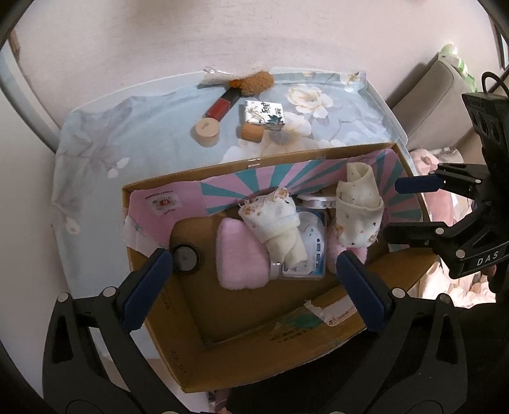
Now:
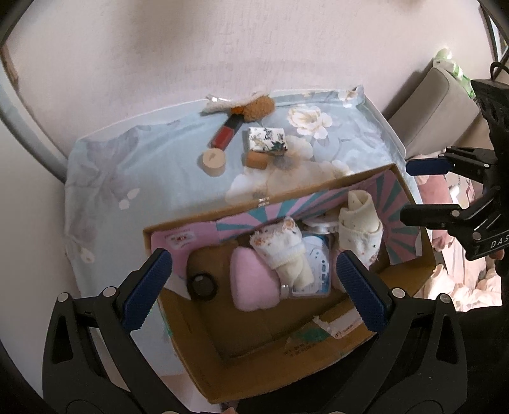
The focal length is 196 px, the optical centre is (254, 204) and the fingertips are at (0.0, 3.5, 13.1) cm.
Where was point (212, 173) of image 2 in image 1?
[204, 143]
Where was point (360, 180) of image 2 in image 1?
[360, 153]
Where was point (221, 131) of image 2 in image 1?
[217, 102]
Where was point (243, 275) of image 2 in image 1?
[230, 250]
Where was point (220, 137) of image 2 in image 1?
[215, 108]
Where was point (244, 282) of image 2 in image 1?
[230, 257]
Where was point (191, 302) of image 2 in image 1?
[171, 277]
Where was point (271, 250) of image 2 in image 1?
[261, 220]
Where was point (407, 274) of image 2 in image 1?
[407, 261]
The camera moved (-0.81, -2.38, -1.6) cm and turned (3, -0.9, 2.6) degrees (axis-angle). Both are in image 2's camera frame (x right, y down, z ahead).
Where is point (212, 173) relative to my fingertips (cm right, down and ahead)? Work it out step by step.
Same point in image 1: (204, 143)
Lens distortion: too large to triangulate
Depth ~ 28.6 cm
Right of the camera ~ -6.4 cm
Down from the camera ~ -4.7 cm
From the fingertips = (right, down, depth) - fingertips = (-6.4, -4.7, 28.6) - (0.0, 3.5, 13.1) = (-6.4, -8.2, 15.5) cm
Between the fingers? no
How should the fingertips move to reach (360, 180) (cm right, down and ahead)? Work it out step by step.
Same point in image 1: (360, 153)
Lens distortion: too large to triangulate
Depth ~ 21.7 cm
Right of the camera ~ 13.2 cm
Down from the camera ~ -3.1 cm
From the fingertips = (right, down, depth) - fingertips = (13.2, -3.1, 21.7) - (0.0, 3.5, 13.1) = (13.2, -6.6, 8.6) cm
Between the fingers? no
